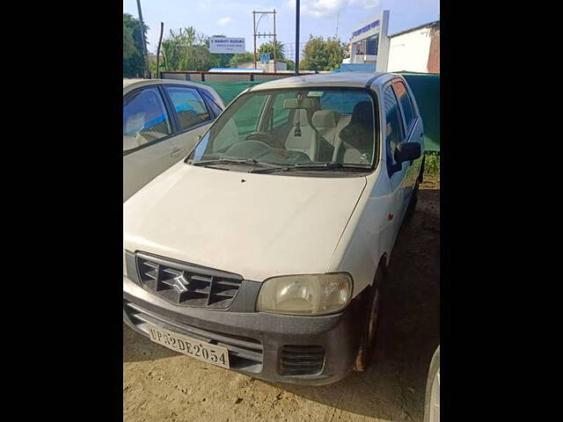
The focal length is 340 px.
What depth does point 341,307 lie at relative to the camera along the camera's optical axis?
4.92 ft

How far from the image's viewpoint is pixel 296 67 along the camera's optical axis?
1055 cm

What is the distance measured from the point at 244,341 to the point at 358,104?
190 cm

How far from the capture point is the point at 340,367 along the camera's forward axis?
61.1 inches

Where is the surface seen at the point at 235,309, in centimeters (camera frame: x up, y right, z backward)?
(-44, -21, -153)

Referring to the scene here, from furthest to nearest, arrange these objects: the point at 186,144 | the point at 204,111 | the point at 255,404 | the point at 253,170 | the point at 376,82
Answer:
the point at 204,111 > the point at 186,144 > the point at 376,82 > the point at 253,170 > the point at 255,404

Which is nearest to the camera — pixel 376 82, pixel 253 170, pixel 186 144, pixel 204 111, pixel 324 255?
pixel 324 255

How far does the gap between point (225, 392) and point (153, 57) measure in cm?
2616

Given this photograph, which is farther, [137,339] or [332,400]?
[137,339]

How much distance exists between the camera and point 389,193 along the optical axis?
217 cm

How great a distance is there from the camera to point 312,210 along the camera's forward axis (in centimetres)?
181

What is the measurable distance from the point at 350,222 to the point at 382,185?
0.52 m

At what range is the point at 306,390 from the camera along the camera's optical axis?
1890mm

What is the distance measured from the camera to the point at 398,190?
96.6 inches

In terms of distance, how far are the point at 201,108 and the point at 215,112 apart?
0.26 meters

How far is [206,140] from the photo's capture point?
8.88ft

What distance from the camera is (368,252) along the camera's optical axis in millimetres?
1693

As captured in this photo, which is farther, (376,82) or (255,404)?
(376,82)

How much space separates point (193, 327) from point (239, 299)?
0.95 feet

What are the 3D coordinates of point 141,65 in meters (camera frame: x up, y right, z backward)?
(7.91, -7.62, -18.52)

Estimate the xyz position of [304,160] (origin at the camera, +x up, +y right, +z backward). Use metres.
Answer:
(0.35, 0.16, -2.36)

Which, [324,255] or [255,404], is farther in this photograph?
[255,404]

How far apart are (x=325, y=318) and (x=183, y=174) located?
142cm
